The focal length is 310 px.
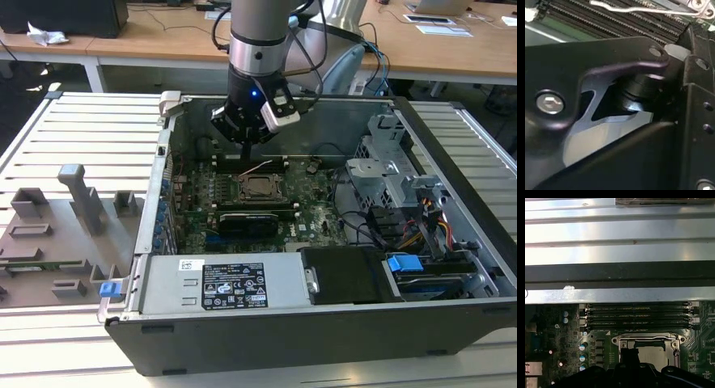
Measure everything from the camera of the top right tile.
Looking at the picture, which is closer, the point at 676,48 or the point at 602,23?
the point at 676,48

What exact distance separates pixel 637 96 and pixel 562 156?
0.127 feet

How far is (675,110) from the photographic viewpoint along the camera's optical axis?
0.09m

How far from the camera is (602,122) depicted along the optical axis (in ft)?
0.35

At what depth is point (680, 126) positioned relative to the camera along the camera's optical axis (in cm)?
8.3

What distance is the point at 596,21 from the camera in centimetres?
21.7

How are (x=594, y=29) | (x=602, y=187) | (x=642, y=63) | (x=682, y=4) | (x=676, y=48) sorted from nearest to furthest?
(x=602, y=187) → (x=642, y=63) → (x=676, y=48) → (x=682, y=4) → (x=594, y=29)

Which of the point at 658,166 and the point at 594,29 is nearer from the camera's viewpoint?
the point at 658,166

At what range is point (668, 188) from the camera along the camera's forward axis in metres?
0.07

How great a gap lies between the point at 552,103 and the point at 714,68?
7.4 cm

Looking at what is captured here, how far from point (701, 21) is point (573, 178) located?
16.9 centimetres

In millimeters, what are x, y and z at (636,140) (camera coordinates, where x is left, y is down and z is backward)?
(-4, 11, -79)

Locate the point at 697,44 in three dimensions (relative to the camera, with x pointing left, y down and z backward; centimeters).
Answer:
(-3.4, -2.2, -13.2)

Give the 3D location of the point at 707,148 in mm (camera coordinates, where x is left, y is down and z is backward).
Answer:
(-21, 13, -74)

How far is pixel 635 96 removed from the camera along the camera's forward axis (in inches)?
4.24

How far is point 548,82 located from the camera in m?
0.08

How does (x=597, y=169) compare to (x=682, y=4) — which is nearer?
(x=597, y=169)

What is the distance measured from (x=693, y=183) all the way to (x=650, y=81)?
0.158 ft

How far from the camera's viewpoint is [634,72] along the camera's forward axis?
0.10 meters

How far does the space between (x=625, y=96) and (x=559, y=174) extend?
0.05m

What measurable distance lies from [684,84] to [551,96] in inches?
1.72

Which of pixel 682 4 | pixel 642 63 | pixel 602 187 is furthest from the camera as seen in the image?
pixel 682 4

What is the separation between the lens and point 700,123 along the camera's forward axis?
0.08 meters
